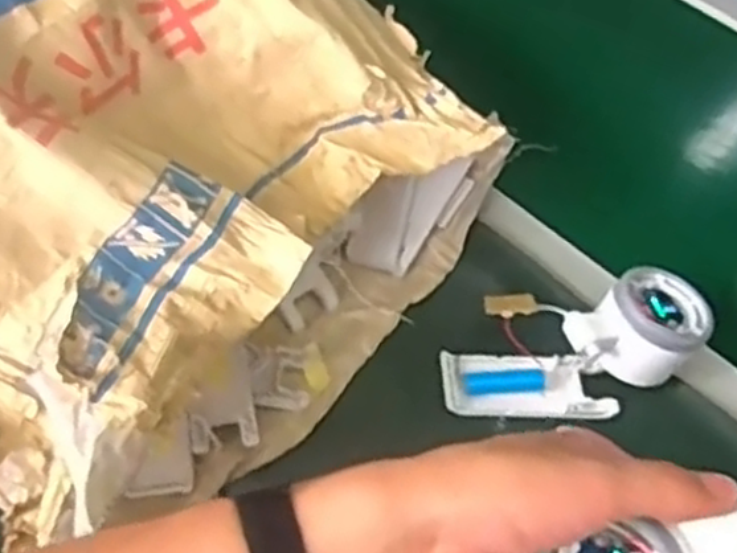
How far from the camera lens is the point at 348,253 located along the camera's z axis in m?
0.650

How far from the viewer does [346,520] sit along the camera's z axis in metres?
0.353

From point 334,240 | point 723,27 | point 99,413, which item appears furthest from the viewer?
point 723,27

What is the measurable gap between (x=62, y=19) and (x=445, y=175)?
290mm

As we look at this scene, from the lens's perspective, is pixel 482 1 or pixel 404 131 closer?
pixel 404 131

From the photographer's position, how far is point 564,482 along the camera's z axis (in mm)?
372

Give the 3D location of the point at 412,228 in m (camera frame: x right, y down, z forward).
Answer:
(0.028, -0.035, 0.644)

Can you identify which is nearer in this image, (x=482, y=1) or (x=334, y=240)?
(x=334, y=240)

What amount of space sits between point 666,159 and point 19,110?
28.93 inches

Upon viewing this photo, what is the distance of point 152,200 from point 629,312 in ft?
1.016

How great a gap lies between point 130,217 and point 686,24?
68.7 centimetres

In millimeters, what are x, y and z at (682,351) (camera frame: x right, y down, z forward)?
(184, 41, 598)

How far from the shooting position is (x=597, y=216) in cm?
102.9

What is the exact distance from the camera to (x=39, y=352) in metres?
0.450

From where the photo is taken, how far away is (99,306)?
45.4 centimetres

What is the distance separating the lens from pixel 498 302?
61.1 centimetres

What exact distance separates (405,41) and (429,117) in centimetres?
6.3

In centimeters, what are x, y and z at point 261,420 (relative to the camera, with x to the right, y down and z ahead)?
(-6.8, 8.7, 57.2)

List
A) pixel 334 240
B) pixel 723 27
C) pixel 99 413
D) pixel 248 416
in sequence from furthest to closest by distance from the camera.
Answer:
pixel 723 27
pixel 334 240
pixel 248 416
pixel 99 413

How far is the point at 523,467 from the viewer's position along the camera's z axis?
1.209 ft

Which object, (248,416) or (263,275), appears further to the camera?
(248,416)

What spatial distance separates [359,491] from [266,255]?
6.53 inches

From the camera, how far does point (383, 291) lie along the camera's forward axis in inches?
25.57
